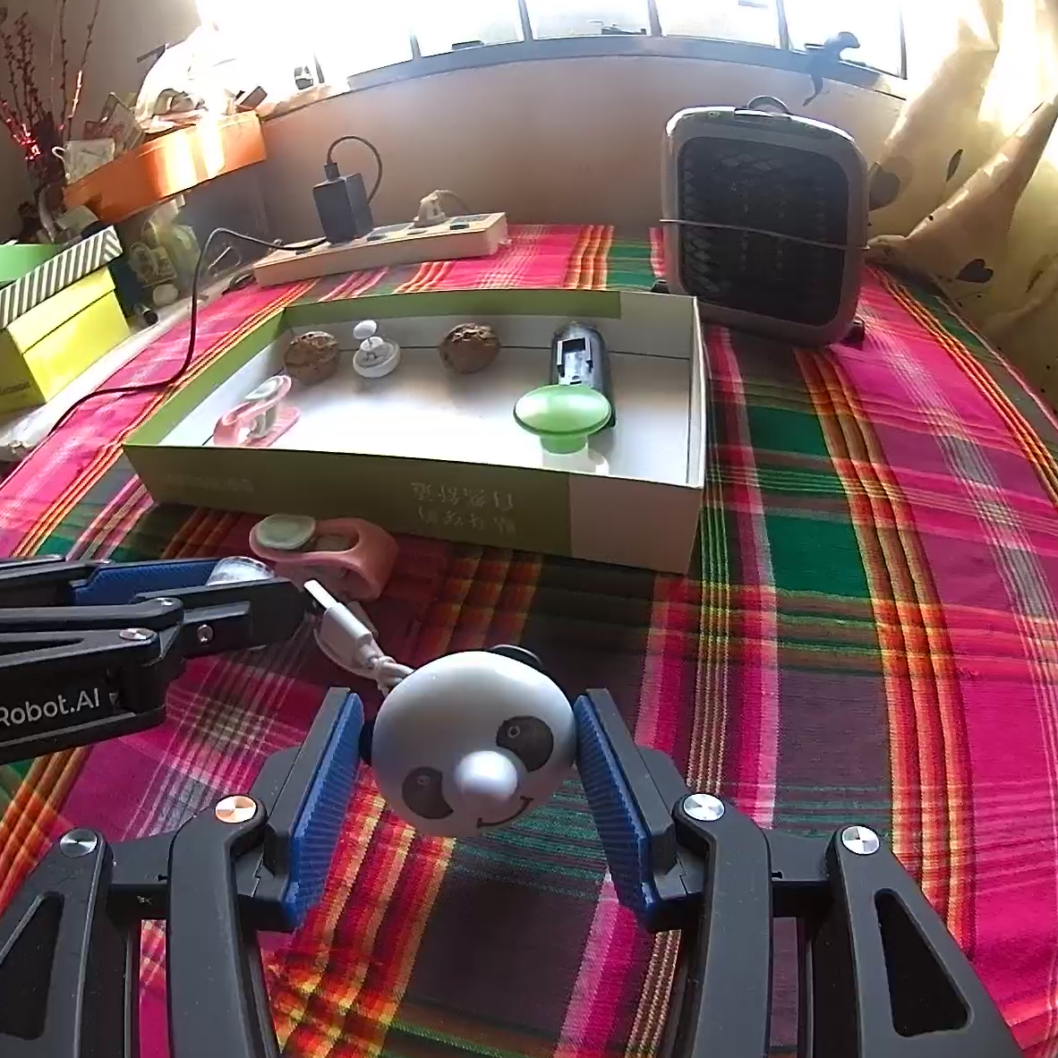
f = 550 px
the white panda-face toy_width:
1.7 in.
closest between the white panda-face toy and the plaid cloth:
The white panda-face toy.
